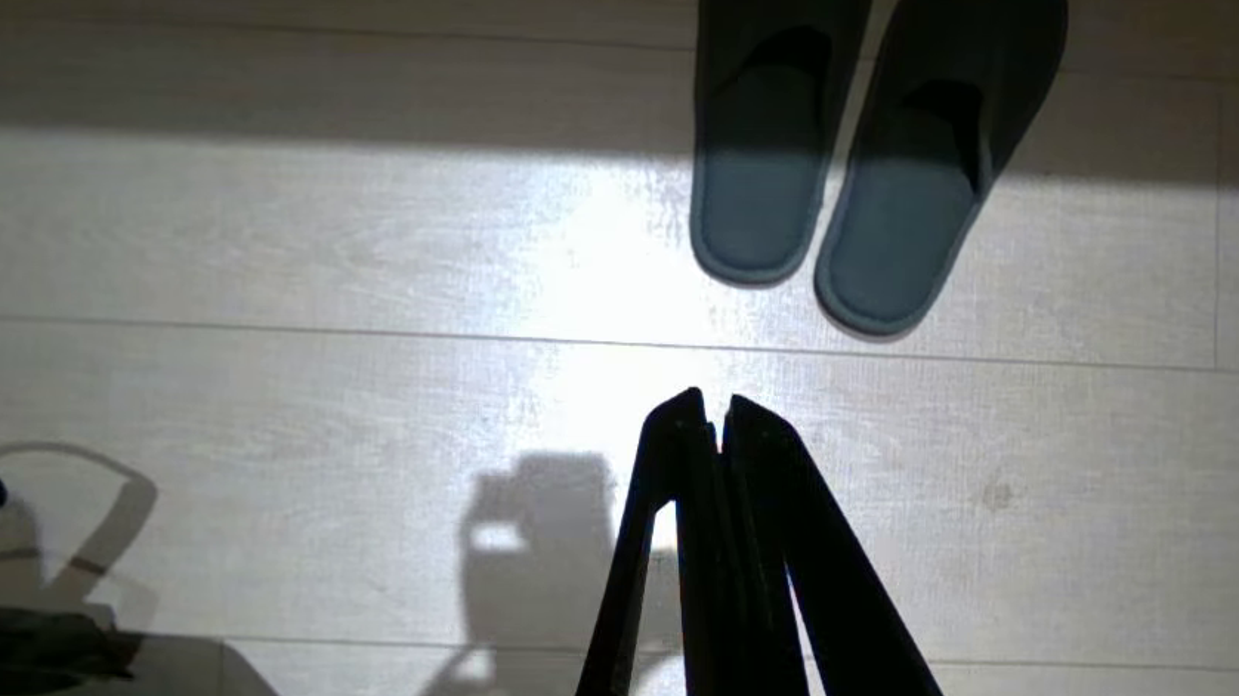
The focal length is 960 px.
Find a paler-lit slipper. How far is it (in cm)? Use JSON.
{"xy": [976, 28], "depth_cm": 57.6}
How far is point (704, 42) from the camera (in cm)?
61.3
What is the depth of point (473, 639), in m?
0.602
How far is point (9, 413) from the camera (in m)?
0.595
